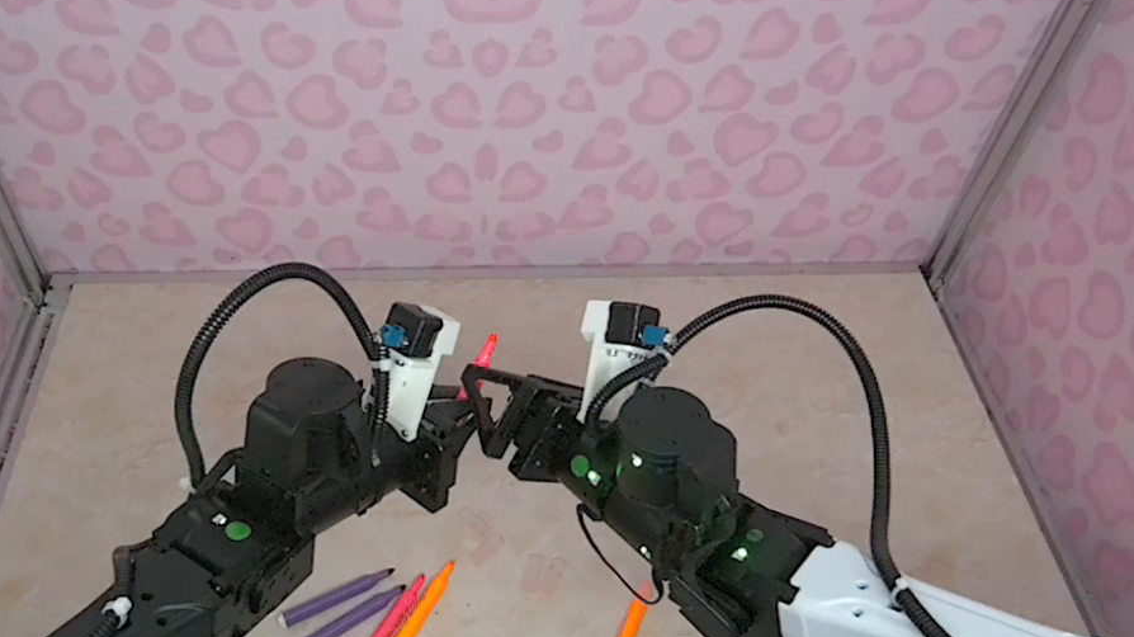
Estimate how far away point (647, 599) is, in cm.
66.6
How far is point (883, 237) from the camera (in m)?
1.239
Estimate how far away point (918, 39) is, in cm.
102.4
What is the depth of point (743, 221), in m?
1.216
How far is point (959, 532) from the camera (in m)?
0.995
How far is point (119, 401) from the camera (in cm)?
112.0
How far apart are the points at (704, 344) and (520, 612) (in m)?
0.390
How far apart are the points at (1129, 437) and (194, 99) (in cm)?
104.8
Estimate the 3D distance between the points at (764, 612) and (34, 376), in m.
0.911
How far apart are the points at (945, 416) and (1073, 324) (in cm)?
16.1
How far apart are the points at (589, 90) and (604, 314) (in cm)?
47.7
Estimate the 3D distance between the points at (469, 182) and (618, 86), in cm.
21.1
